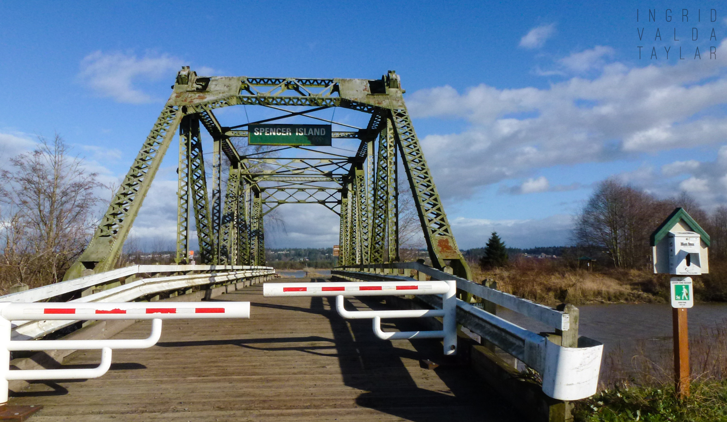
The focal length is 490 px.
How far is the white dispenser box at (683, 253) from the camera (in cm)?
403.5
